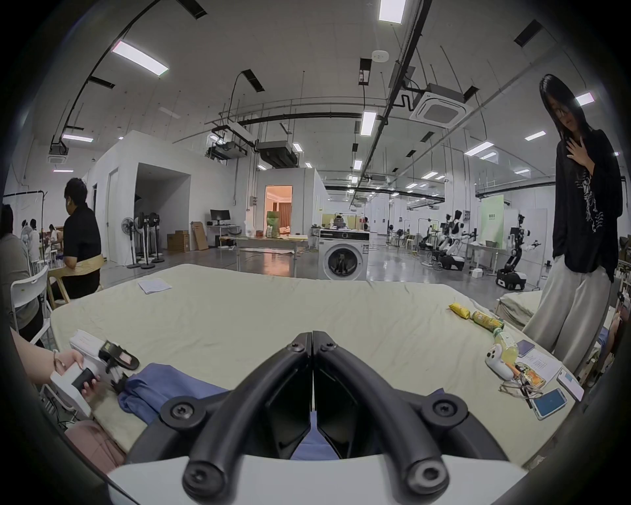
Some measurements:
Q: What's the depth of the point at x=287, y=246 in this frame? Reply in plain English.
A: From the viewpoint of this photo, the point at x=287, y=246 is 2.06 meters away.
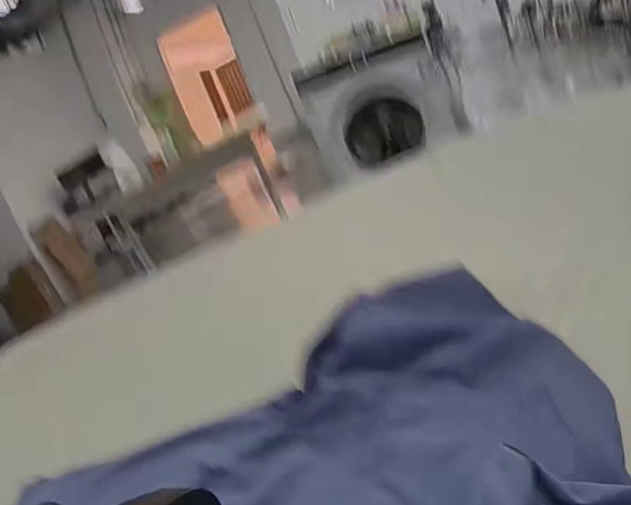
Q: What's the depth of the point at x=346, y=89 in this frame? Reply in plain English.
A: From the viewpoint of this photo, the point at x=346, y=89 is 1.85 meters away.
